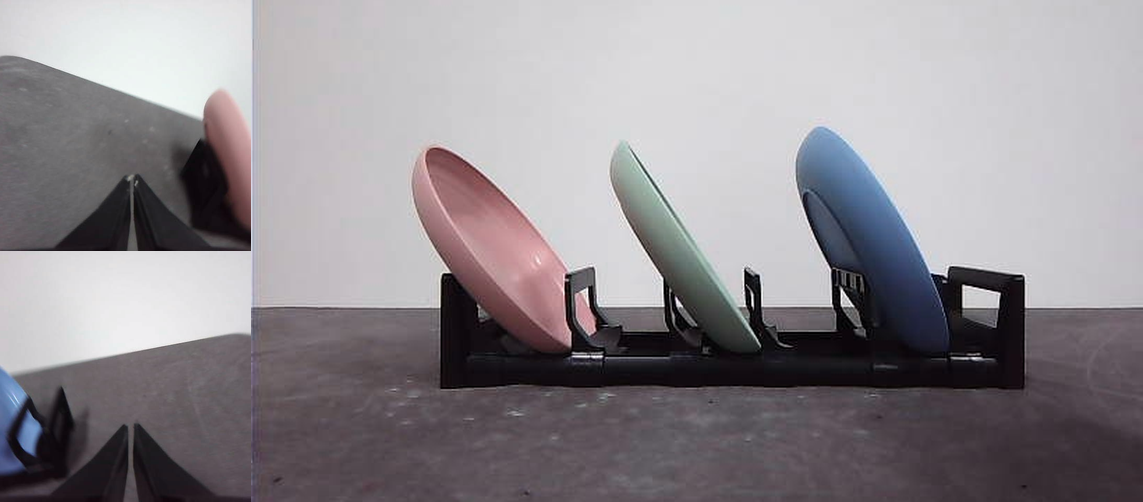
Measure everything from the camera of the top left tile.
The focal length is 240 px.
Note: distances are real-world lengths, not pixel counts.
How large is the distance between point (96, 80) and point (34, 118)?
1.119 ft

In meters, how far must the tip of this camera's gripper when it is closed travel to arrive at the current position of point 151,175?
0.282

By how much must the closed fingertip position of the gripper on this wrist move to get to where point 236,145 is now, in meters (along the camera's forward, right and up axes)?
(0.153, 0.125, 0.007)

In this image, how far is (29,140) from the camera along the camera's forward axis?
14.48 inches

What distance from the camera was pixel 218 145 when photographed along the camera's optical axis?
0.304 metres

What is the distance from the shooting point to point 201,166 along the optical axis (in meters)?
0.365

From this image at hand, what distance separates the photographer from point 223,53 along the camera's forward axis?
0.665m

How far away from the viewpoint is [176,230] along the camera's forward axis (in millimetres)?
74

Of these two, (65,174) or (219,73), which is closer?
(65,174)

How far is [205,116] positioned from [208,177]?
88 mm

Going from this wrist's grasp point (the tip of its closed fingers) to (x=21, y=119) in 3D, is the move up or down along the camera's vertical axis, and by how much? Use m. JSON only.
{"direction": "up", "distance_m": 0.040}

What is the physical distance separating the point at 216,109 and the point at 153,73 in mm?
425

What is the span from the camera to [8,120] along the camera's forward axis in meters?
0.396

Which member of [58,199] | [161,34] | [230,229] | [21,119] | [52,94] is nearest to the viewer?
[58,199]

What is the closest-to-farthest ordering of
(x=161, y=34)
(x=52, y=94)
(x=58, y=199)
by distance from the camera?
(x=58, y=199), (x=52, y=94), (x=161, y=34)

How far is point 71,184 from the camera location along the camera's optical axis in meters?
0.318

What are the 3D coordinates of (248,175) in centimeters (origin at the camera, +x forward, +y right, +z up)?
(26.6, 13.9, -5.6)

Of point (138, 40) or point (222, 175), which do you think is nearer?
point (222, 175)

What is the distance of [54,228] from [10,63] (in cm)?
50.2

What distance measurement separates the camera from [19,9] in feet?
2.198

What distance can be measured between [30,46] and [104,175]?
0.529 metres

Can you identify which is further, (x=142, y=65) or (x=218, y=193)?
(x=142, y=65)

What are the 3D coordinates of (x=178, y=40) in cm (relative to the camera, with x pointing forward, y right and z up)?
(66.3, 14.9, 23.8)

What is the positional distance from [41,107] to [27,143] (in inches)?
4.98

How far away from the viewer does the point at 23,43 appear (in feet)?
2.319

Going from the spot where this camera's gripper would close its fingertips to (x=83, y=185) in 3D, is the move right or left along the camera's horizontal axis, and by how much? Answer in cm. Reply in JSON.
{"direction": "left", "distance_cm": 6.1}

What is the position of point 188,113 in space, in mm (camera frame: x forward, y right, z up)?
(750, 201, 39)
